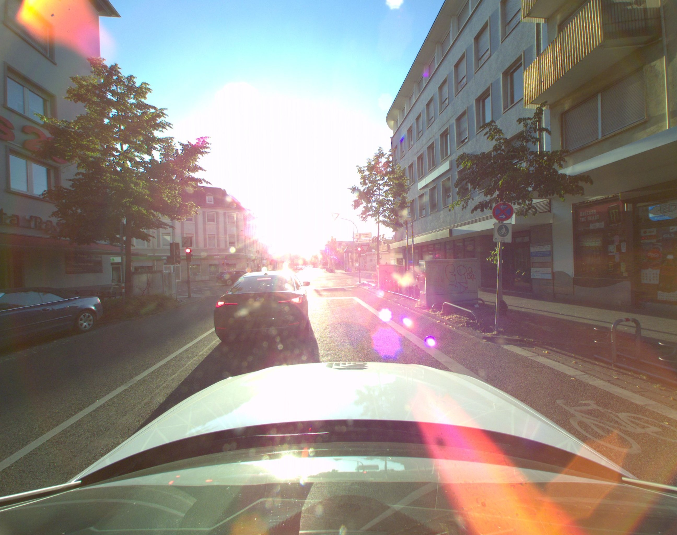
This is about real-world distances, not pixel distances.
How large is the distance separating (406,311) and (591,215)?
660 centimetres

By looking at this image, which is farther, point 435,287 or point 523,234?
point 523,234

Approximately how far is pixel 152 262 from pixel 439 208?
37.7 m

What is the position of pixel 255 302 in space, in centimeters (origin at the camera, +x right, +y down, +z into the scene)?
(-162, 67, 467)

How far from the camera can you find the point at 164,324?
24.9ft

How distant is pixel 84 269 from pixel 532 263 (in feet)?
65.7

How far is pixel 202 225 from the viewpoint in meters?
38.3

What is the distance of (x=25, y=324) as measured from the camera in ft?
18.1

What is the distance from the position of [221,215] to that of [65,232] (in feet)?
106

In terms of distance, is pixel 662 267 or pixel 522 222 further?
pixel 522 222

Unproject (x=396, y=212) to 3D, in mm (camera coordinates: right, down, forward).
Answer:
(3329, -3294, 15882)

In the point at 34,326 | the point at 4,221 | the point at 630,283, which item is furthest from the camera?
the point at 4,221

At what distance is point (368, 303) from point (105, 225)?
10811 mm

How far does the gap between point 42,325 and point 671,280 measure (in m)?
15.2

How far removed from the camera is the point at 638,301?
6.97m

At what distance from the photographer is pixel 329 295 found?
13.6 meters

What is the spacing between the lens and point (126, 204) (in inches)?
410

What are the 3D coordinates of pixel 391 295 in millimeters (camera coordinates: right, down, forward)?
(2349, 1391, 12344)

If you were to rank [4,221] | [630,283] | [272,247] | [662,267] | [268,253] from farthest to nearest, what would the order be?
1. [272,247]
2. [268,253]
3. [4,221]
4. [630,283]
5. [662,267]

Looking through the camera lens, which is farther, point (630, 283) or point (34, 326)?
point (630, 283)

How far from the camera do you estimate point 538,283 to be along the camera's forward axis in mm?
10019

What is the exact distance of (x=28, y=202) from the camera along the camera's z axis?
9.96 metres

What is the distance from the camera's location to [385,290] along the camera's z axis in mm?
14204
